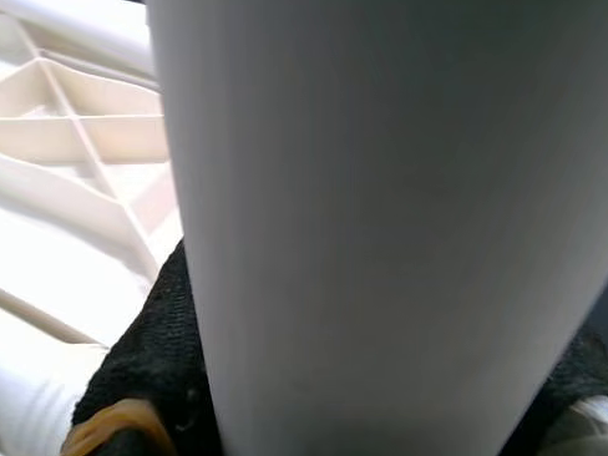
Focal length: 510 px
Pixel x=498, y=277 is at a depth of 5 cm.
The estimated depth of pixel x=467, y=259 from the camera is 5 cm.
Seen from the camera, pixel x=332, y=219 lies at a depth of 5 cm.
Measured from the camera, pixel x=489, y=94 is 4 cm away.
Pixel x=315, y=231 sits 5 cm from the camera.
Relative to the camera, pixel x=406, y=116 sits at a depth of 4 cm.
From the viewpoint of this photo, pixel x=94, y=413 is 6 cm away.
